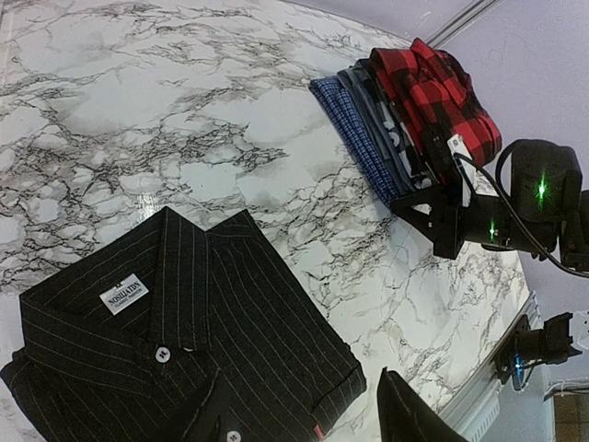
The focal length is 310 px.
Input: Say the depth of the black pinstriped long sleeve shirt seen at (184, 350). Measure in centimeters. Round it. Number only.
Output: 20
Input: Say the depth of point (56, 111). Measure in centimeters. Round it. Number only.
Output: 22
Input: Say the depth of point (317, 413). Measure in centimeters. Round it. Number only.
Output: 22
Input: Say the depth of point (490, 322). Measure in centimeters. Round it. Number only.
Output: 47
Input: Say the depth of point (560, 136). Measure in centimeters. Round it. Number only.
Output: 52
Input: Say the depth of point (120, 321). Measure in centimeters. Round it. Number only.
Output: 19
